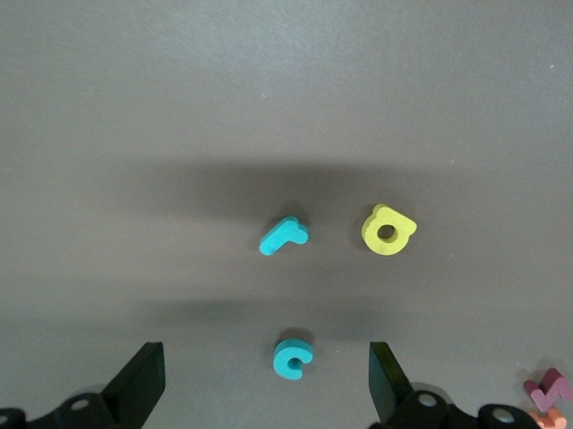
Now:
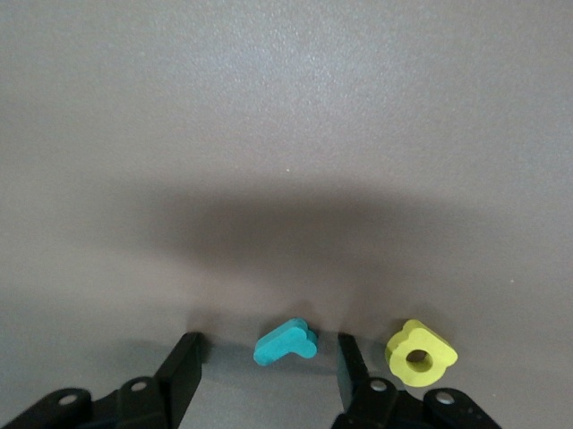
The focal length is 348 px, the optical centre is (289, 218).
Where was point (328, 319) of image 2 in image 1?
[312, 213]
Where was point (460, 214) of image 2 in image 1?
[403, 111]
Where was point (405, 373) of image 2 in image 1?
[378, 244]
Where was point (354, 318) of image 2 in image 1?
[334, 209]
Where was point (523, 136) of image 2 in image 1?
[443, 39]
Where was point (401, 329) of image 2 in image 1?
[372, 213]
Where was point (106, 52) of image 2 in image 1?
[102, 19]
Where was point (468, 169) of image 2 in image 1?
[404, 73]
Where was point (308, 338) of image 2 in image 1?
[300, 228]
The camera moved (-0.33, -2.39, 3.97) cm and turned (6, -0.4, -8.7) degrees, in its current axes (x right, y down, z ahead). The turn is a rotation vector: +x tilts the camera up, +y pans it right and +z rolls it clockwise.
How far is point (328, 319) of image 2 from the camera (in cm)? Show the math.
Match in image 1: (312, 213)
Lens distortion: small
Without the rotation = (312, 213) rotated by (-6, 0.4, 8.7) degrees = (312, 253)
Shift in y = 253 - 319 = -66 px
Pixels from centre = 253 - 218 = 35 px
Depth = (focal length * move down - pixels from centre * move ahead) / shift = (348 * (-2.39) - 35 * 3.97) / (-66) = (-831.72 - 138.95) / (-66) = -970.67 / (-66) = 14.7 cm
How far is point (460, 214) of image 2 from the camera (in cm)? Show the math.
Match in image 1: (403, 111)
Lens distortion: small
Without the rotation = (403, 111) rotated by (-6, 0.4, 8.7) degrees = (415, 167)
Shift in y = 167 - 214 = -47 px
Pixels from centre = 167 - 218 = -51 px
Depth = (focal length * move down - pixels from centre * move ahead) / shift = (348 * (-2.39) - (-51) * 3.97) / (-47) = (-831.72 - (-202.47)) / (-47) = -629.25 / (-47) = 13.4 cm
